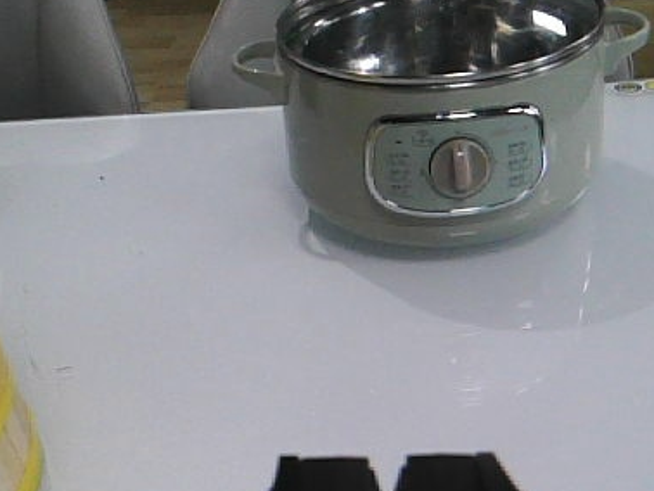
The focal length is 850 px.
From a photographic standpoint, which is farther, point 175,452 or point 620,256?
point 620,256

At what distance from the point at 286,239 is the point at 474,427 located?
9.82 inches

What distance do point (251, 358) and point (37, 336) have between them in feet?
0.510

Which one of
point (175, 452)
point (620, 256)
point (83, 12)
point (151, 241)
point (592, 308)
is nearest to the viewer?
point (175, 452)

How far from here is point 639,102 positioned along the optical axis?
798 mm

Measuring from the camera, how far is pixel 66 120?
35.00 inches

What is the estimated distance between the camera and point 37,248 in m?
0.689

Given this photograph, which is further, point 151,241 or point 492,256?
point 151,241

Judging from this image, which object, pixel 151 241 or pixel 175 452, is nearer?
pixel 175 452

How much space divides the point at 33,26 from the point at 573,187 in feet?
2.134

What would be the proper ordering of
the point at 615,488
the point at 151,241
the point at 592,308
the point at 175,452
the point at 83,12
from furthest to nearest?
the point at 83,12, the point at 151,241, the point at 592,308, the point at 175,452, the point at 615,488

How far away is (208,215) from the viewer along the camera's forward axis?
27.78 inches

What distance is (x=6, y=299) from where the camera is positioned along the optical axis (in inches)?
24.95

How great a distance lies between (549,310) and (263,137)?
0.362 metres

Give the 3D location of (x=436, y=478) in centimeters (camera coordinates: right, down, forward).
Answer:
(1.4, 3.0, 10.7)

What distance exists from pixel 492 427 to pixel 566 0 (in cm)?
33.0

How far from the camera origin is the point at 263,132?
82.0 centimetres

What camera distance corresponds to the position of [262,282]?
0.618 metres

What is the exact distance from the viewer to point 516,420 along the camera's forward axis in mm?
469

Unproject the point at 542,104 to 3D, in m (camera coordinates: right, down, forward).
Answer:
(0.140, -0.091, 0.551)

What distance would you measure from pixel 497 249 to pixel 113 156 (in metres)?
0.384

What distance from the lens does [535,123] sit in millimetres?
549

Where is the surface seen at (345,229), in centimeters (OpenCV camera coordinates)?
(1.4, -1.3, 66.2)
